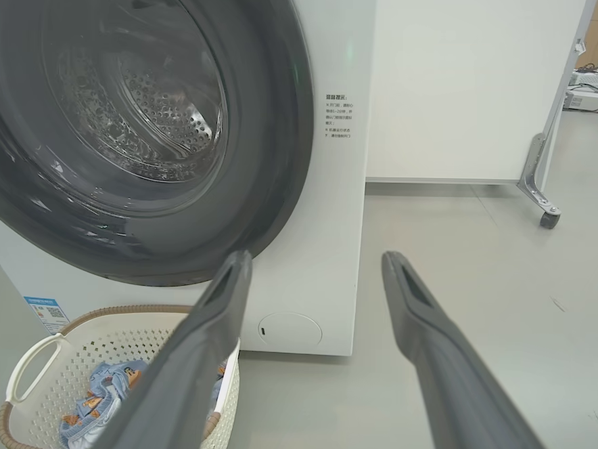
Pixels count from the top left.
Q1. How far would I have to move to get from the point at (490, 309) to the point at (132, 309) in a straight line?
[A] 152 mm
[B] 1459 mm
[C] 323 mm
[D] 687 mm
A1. D

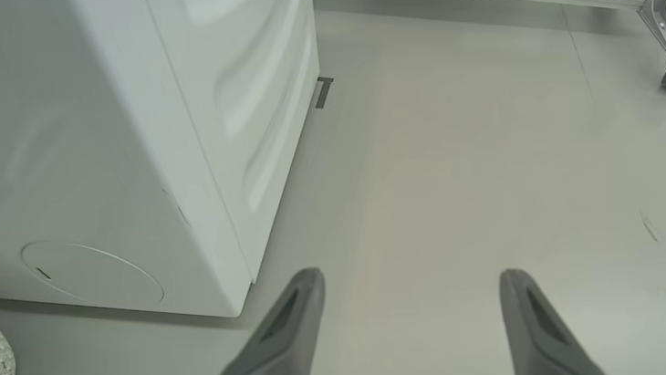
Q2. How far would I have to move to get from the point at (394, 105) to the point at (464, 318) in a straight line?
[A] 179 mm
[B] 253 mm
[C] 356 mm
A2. C

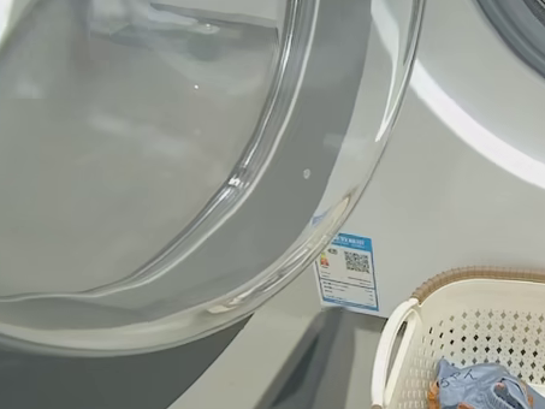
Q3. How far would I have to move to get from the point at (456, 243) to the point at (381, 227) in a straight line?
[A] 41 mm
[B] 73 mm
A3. B

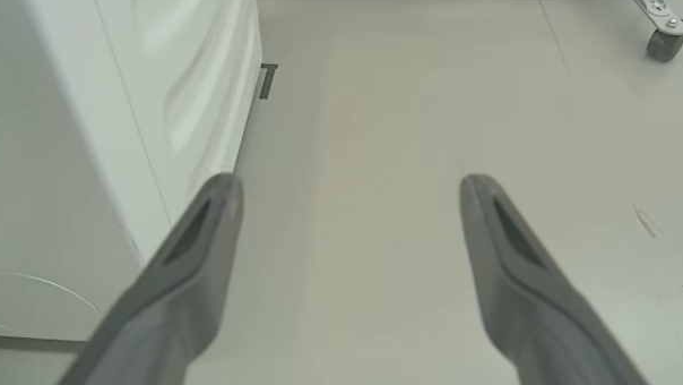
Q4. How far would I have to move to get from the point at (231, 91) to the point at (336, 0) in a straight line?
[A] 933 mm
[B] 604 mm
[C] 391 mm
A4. C

